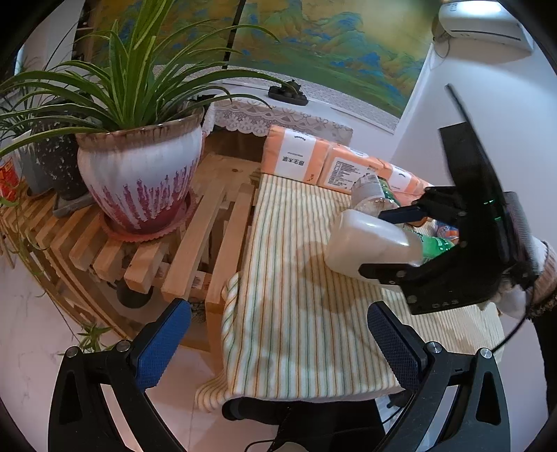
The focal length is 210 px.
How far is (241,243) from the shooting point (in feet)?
0.92

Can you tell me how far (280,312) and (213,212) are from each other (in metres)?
0.19

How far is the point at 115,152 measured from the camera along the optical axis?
0.13 meters

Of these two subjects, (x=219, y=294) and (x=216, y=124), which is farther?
(x=216, y=124)

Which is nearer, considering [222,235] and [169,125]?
[169,125]

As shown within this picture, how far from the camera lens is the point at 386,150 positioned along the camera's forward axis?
1.67 m

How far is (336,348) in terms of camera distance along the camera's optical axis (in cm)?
18.5

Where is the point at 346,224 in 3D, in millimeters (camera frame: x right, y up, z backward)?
(67, 12, -208)

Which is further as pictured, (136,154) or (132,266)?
(132,266)

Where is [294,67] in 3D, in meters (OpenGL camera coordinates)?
(0.112, 1.273, -1.238)

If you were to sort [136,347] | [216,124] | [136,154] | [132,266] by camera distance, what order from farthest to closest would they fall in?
[216,124], [132,266], [136,154], [136,347]

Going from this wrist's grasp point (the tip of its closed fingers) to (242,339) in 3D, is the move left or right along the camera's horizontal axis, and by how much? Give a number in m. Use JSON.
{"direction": "left", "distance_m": 0.033}

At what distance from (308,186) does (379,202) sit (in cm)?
15.9

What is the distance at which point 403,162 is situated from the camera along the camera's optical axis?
153.3cm

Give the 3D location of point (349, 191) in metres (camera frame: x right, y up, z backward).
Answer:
(0.139, 0.090, -0.405)

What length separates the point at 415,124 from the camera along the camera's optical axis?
1.36 m

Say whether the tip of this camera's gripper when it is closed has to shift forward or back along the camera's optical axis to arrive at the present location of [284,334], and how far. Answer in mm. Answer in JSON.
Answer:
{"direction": "forward", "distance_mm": 55}

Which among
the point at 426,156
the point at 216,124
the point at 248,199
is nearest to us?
the point at 248,199

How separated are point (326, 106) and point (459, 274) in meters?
1.59

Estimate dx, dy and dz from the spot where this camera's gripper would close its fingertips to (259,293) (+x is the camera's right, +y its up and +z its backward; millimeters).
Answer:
(-20, -23, -80)

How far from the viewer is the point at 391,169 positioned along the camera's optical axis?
1.230 feet

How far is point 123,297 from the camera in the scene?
0.47 metres

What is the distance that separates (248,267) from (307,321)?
8.5 cm

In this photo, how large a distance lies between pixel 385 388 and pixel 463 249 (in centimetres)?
15.5

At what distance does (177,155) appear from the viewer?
0.18 m

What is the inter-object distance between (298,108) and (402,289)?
1.07 m

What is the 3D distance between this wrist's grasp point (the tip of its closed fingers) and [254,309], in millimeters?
79
